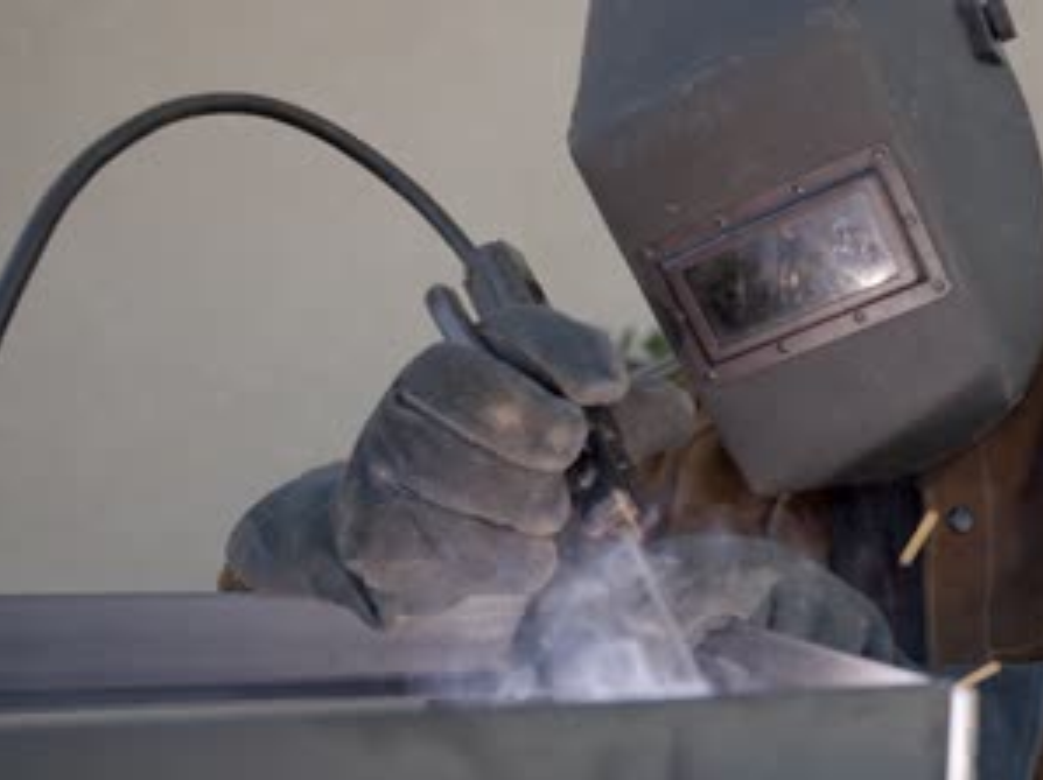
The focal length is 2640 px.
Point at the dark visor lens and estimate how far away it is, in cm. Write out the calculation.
Position in the image: (796, 264)
Edges: (698, 302), (883, 232)
Span in the image = √((883 − 698)² + (302 − 232)²) = 198 px
True span ≈ 10.7 cm
Distance = focal length × true span / span in the image = 2640 × 10.7 / 198 = 142.7 cm
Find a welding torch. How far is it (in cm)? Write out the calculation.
Position in the image: (603, 431)
Edges: (439, 285), (642, 536)
Span in the image = √((642 − 439)² + (536 − 285)²) = 323 px
True span ≈ 14.6 cm
Distance = focal length × true span / span in the image = 2640 × 14.6 / 323 = 119.3 cm
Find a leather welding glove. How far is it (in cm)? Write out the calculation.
Position in the image: (456, 473)
Edges: (253, 589), (624, 369)
Span in the image = √((624 − 253)² + (589 − 369)²) = 431 px
True span ≈ 19.2 cm
Distance = focal length × true span / span in the image = 2640 × 19.2 / 431 = 117.6 cm
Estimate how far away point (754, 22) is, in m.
1.38
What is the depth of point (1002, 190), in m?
1.49
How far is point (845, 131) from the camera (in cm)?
137.9
